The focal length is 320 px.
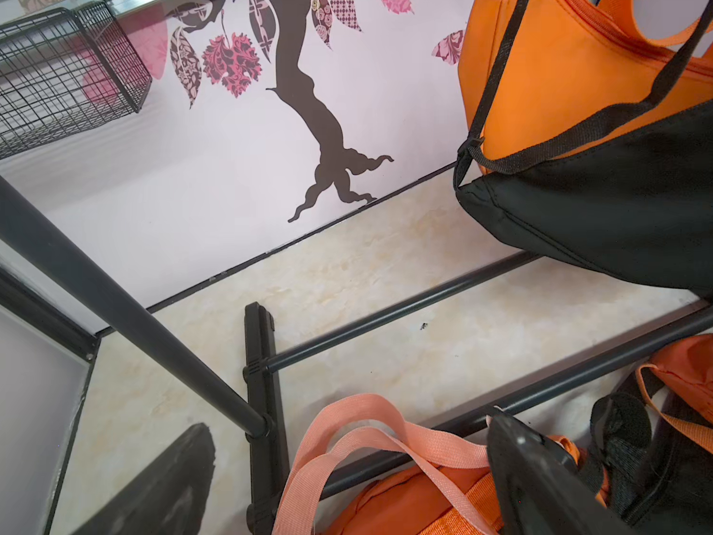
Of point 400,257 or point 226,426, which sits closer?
point 226,426

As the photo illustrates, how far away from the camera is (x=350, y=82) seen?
0.571 metres

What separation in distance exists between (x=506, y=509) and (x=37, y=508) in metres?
0.651

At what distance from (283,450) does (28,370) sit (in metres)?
0.466

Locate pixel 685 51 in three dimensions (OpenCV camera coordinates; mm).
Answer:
(244, -150, 244)

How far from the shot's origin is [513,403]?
1.146 ft

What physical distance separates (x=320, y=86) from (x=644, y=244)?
19.55 inches

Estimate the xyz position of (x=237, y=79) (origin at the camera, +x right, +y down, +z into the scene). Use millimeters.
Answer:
(-189, -280, 496)

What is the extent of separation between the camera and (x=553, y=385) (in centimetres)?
35.1

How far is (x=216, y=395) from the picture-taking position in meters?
0.295

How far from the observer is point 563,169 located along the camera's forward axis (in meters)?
0.268

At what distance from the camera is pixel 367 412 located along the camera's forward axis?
1.113 feet

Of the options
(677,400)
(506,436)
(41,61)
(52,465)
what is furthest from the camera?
(52,465)

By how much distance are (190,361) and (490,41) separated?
0.351 m

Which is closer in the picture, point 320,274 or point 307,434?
point 307,434

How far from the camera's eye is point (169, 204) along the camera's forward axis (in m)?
0.553

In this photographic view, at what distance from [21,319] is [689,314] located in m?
0.944

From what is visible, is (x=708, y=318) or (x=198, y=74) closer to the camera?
(x=708, y=318)

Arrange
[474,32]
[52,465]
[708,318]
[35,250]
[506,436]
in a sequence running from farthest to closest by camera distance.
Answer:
[52,465] > [708,318] > [474,32] > [35,250] > [506,436]

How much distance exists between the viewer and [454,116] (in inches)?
27.25

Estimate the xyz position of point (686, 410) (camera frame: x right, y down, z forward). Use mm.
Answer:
(306, 124, 310)

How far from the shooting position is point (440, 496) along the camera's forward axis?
276mm

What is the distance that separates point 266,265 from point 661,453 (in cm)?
57.5
